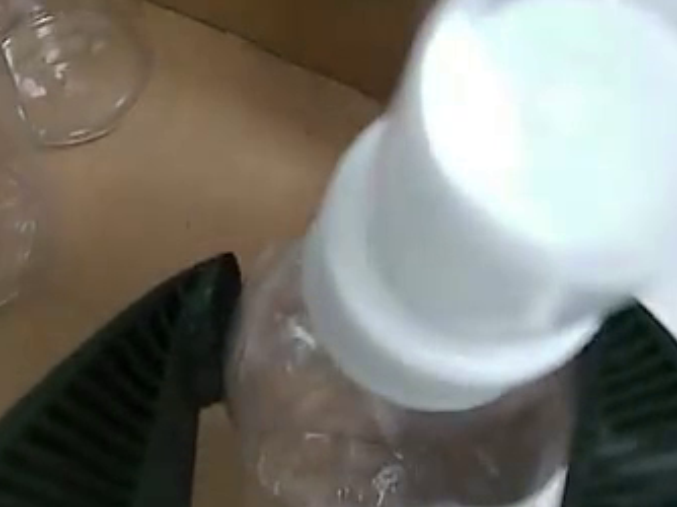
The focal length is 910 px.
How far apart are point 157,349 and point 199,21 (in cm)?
14.2

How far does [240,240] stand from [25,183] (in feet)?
0.17

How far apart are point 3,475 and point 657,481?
0.205 feet

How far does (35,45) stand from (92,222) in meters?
0.05

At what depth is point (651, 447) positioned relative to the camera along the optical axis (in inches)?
3.71

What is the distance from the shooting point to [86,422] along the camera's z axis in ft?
0.33

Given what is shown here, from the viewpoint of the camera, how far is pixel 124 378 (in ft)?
0.36

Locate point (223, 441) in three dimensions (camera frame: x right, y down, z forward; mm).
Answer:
(-23, 38, 190)

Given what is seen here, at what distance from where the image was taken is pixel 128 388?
0.11 metres

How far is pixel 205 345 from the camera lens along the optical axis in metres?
0.12

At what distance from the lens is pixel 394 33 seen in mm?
211

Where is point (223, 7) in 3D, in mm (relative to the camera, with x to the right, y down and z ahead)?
(-29, -62, 225)

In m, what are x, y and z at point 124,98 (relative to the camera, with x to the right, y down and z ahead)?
(-0.053, -0.038, 0.223)

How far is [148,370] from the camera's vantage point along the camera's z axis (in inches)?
4.39

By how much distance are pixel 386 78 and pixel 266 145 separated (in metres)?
0.03

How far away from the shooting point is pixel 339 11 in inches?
8.31

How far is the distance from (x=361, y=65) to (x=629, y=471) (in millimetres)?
152

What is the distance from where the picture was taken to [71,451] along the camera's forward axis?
0.316ft
